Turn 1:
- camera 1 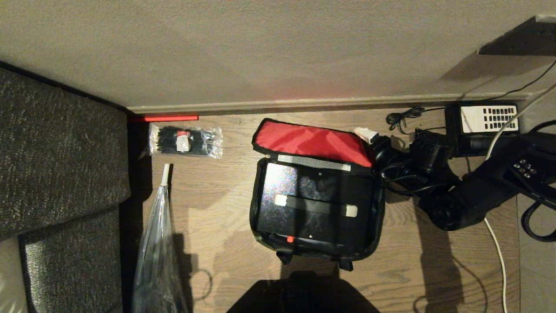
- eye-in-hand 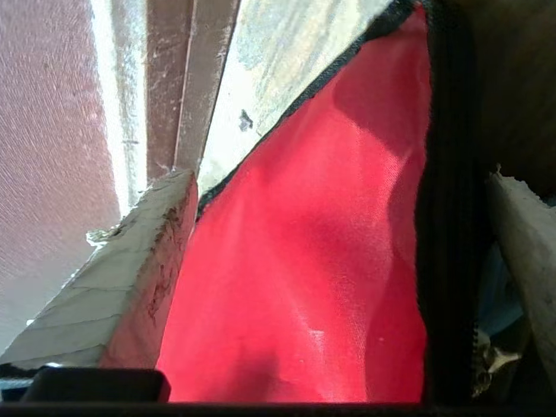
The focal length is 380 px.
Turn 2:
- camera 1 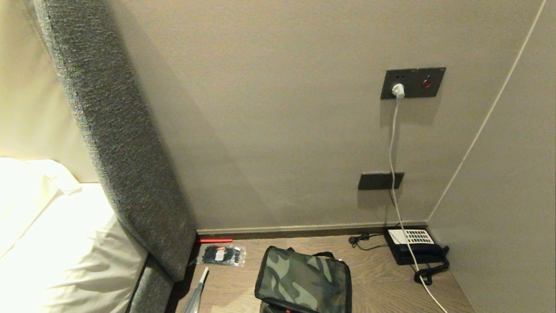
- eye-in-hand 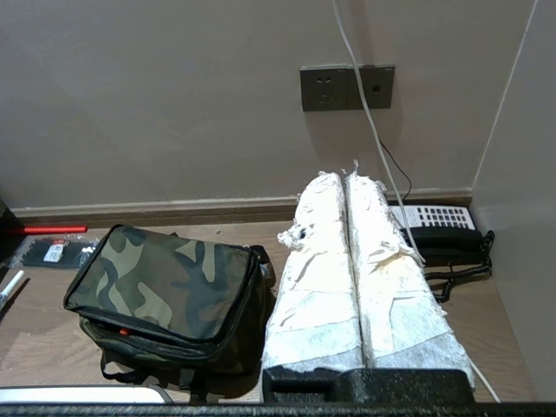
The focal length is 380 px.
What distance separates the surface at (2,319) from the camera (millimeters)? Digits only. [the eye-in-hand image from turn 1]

399

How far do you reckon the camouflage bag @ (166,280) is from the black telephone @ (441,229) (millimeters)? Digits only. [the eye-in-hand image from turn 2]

586

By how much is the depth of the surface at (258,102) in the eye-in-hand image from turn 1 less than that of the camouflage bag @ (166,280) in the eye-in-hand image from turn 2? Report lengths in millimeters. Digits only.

445

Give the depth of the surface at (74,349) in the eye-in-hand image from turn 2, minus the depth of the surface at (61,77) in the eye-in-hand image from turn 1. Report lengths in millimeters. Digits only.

636

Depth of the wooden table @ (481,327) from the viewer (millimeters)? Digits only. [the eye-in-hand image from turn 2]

746

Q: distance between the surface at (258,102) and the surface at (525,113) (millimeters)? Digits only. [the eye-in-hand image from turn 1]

166

